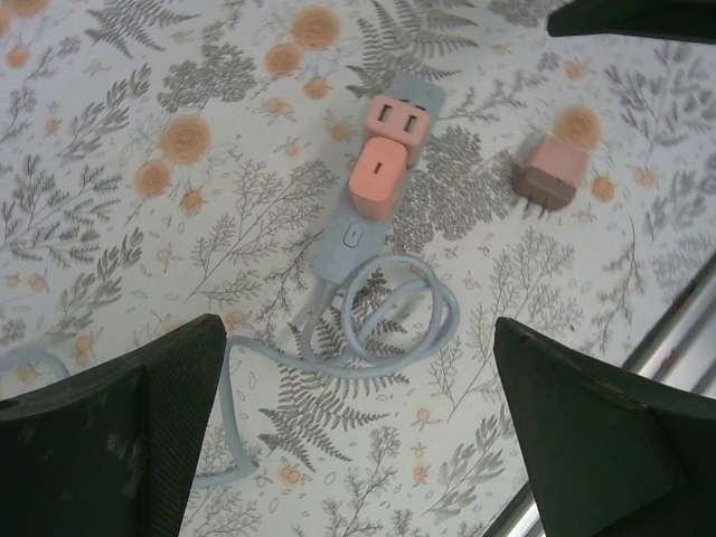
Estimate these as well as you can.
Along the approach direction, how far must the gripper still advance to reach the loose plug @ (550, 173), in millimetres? 189 mm.
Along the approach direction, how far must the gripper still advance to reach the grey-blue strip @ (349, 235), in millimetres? 143 mm.
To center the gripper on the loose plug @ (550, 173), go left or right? Right.
